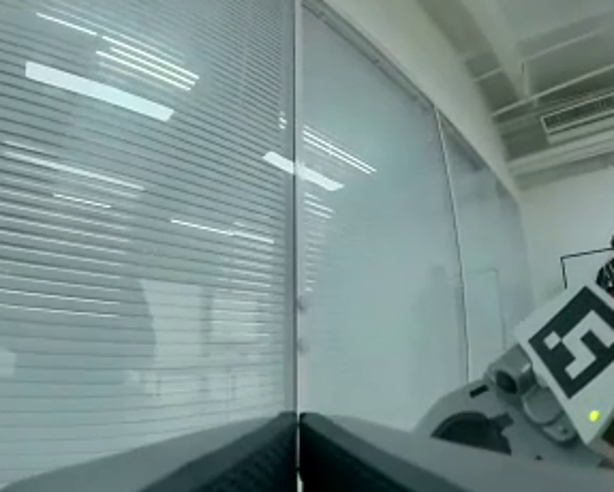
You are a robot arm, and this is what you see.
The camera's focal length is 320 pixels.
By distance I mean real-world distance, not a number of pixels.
d(pixel (236, 390), pixel (381, 35)): 66 in
closer one (pixel (26, 383), pixel (307, 11)): pixel (26, 383)
closer to camera (pixel (486, 108) vs pixel (144, 272)): pixel (144, 272)
pixel (565, 118) distance from lens: 97 in
